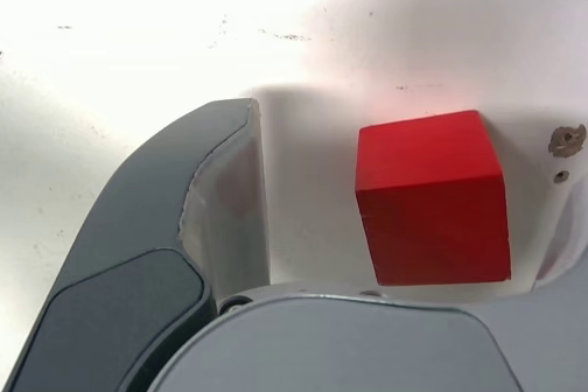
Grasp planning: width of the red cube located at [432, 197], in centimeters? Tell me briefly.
Probably around 3.9 cm.
